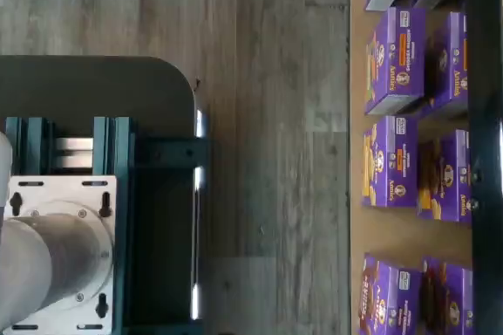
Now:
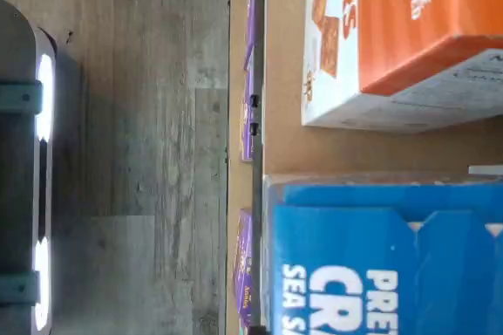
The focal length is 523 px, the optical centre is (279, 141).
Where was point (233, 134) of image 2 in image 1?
[354, 179]
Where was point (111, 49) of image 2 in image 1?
[234, 96]
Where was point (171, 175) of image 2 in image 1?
[291, 218]
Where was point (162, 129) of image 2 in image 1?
[282, 173]
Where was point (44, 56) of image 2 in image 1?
[198, 112]
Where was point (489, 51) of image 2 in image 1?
out of view
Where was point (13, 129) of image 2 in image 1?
[175, 182]
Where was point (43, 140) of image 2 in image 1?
[197, 191]
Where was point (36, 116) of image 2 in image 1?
[195, 170]
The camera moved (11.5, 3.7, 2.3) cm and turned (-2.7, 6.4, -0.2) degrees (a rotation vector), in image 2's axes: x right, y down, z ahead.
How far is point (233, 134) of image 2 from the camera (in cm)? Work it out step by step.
In image 1: (354, 179)
Lens distortion: small
Corrected for the turn = (354, 179) rotated by (2.7, -6.4, 0.2) degrees = (295, 154)
Parallax in x = 295 − 233 = 62 px
Pixels from centre = 295 − 279 = 16 px
Depth = (focal length × move right − pixels from centre × move ahead) ÷ parallax = (523 × 11.5 − 16 × 2.3) ÷ 62 = (6014.5 − 36.8) ÷ 62 = 5977.7 ÷ 62 = 96.4 cm
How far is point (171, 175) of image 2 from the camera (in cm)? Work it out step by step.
In image 1: (291, 218)
Lens distortion: small
Corrected for the turn = (291, 218) rotated by (2.7, -6.4, 0.2) degrees = (232, 193)
Parallax in x = 232 − 171 = 61 px
Pixels from centre = 232 − 279 = -47 px
Depth = (focal length × move right − pixels from centre × move ahead) ÷ parallax = (523 × 11.5 − (-47) × 2.3) ÷ 61 = (6014.5 − (-108.1)) ÷ 61 = 6122.6 ÷ 61 = 100.4 cm
